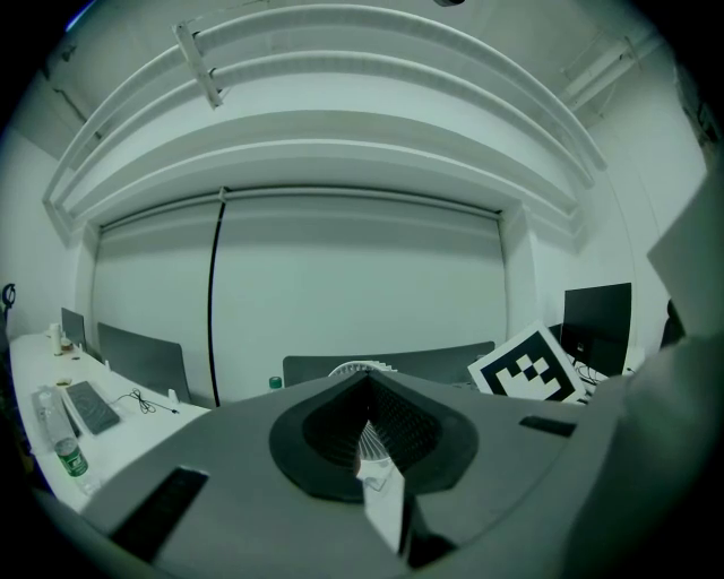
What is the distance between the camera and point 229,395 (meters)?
Roughly 0.666m from the viewpoint.
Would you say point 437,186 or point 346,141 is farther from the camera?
Point 437,186 is more distant.
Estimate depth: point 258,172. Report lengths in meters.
It's roughly 0.673m from the lens.
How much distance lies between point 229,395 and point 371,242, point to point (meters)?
Straight line: 1.099m.
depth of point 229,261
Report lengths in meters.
Looks like 0.734m.
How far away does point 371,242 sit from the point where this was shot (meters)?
Close to 0.840m.
